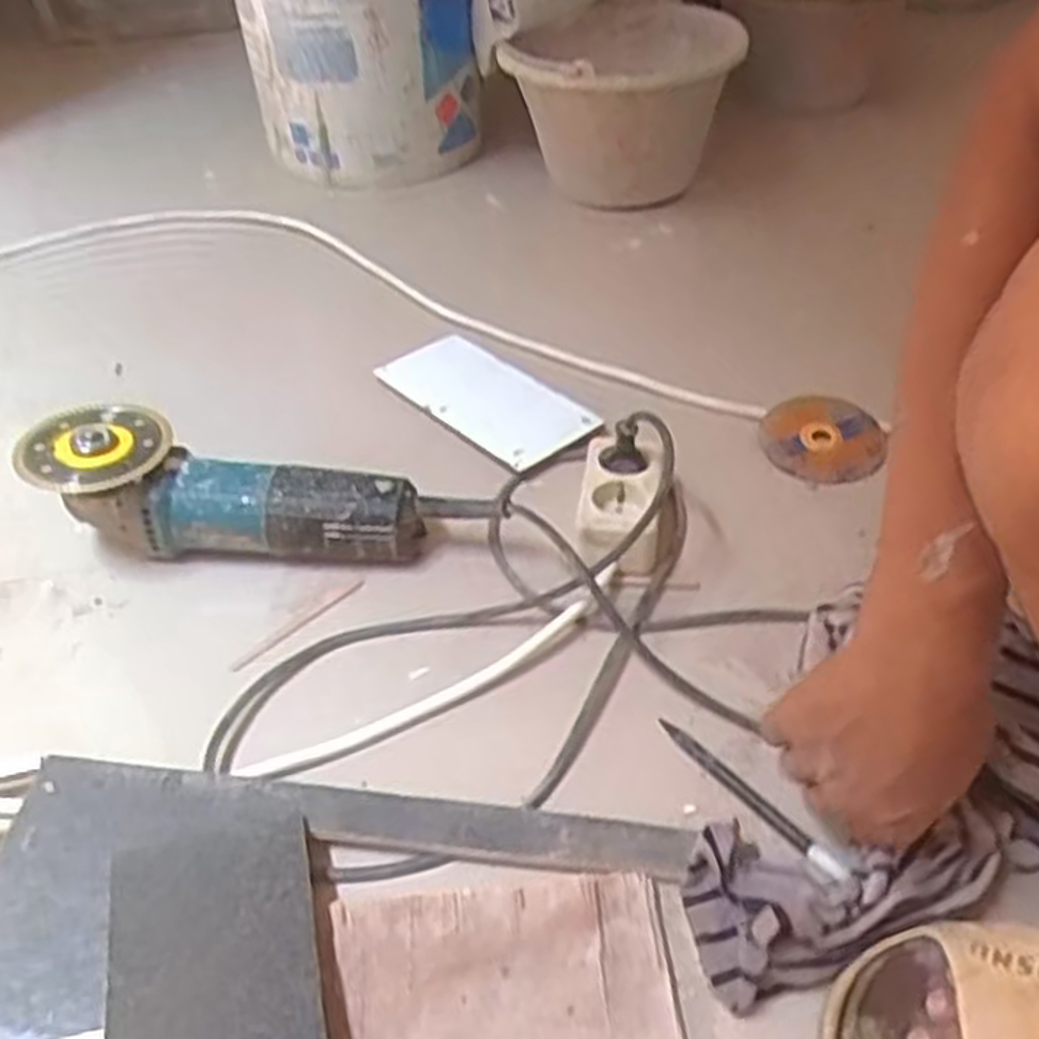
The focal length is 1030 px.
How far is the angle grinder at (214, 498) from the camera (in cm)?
71.0
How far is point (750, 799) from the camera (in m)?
0.575
